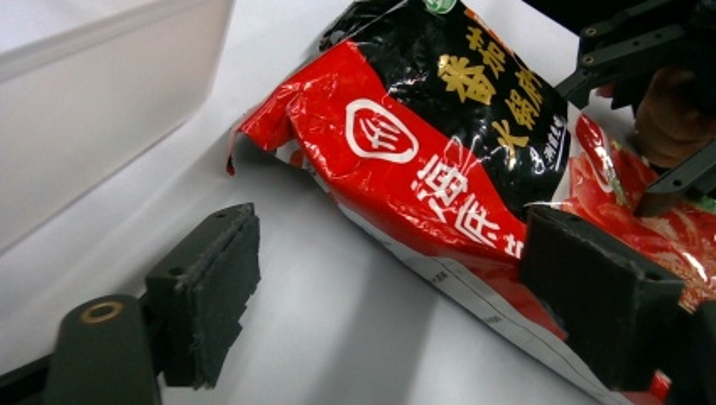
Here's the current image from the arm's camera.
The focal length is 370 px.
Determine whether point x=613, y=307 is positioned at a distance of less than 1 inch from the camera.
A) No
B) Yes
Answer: A)
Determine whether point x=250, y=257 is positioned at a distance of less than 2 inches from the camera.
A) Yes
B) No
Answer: B)
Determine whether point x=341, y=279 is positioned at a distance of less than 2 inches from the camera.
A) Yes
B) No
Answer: B)
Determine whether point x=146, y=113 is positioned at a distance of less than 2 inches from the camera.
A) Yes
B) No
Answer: B)
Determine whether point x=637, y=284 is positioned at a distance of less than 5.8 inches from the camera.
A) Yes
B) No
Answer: A)
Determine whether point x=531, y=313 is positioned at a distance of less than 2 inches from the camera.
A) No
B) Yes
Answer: A)
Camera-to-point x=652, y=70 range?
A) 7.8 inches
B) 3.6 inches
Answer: A)
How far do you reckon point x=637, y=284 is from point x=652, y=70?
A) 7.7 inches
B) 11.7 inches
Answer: A)
